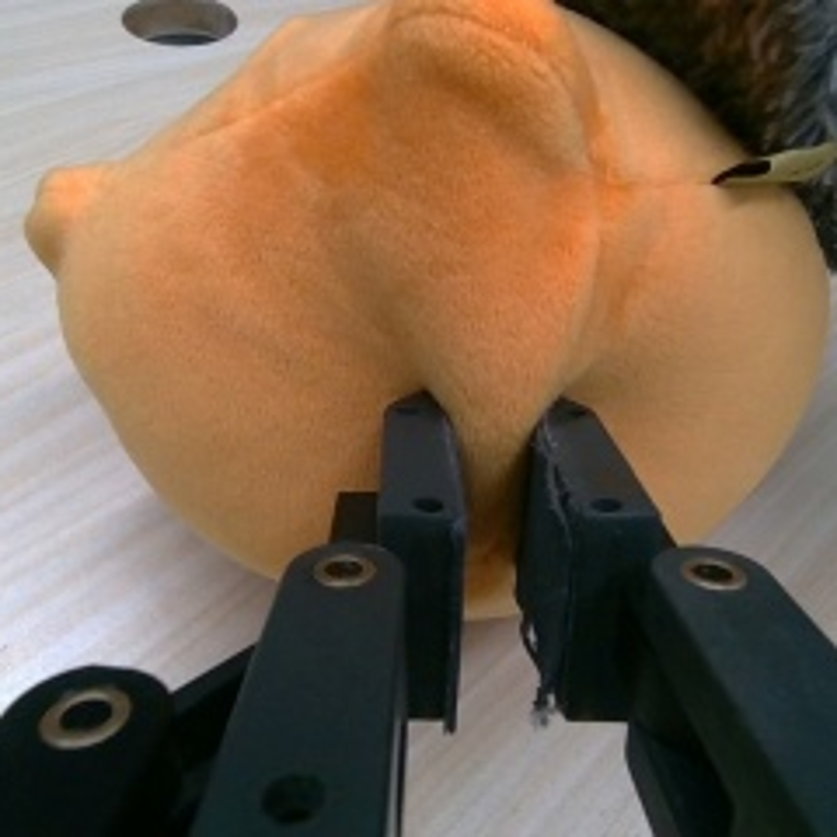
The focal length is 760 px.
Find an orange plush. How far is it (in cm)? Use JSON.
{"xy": [427, 217], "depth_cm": 8.9}
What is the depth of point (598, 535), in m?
0.08
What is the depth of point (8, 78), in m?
0.29
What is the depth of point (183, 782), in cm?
6.1
